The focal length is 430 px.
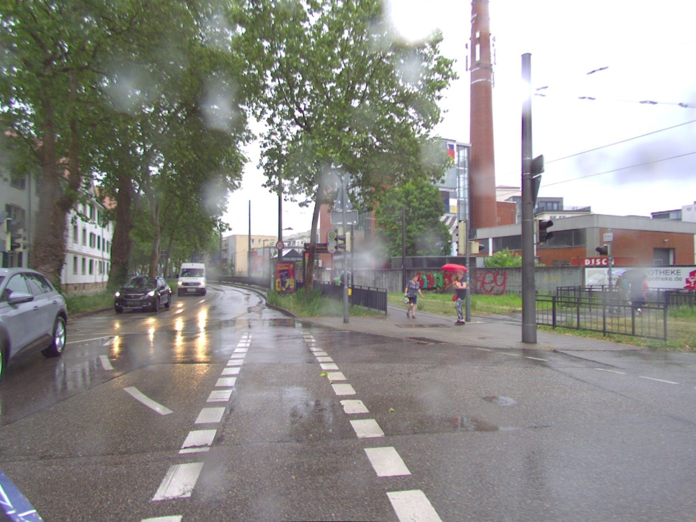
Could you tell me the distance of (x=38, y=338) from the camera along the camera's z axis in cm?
690

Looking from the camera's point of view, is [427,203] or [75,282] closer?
[75,282]

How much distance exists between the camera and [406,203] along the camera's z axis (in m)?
49.5

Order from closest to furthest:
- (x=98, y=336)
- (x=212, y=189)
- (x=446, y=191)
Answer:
(x=98, y=336), (x=212, y=189), (x=446, y=191)

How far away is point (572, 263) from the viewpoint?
28.2 meters

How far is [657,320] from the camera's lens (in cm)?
1464

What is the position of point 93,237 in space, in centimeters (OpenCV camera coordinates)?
(-2926, -264, 4904)

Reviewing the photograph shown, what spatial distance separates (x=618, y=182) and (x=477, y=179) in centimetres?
4044

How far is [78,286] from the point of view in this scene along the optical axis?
42.4 meters

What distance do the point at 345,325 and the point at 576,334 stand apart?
648 centimetres

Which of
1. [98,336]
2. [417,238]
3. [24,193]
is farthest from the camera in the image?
[417,238]

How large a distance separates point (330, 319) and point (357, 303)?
10.7 ft

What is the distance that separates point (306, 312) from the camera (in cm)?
1744

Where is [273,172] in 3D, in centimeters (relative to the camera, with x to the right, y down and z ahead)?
(-331, -382, 1931)

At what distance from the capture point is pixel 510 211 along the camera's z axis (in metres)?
70.1

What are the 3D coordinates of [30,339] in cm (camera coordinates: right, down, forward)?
(-490, 118, 656)

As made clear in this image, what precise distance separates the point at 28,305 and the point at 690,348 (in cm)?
1298

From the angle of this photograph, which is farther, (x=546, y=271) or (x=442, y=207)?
(x=442, y=207)

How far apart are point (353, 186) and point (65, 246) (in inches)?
452

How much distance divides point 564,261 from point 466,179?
3103 centimetres

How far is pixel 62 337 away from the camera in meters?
8.22

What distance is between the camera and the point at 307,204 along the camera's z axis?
2212cm

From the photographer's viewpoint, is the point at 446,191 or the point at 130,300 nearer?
the point at 130,300
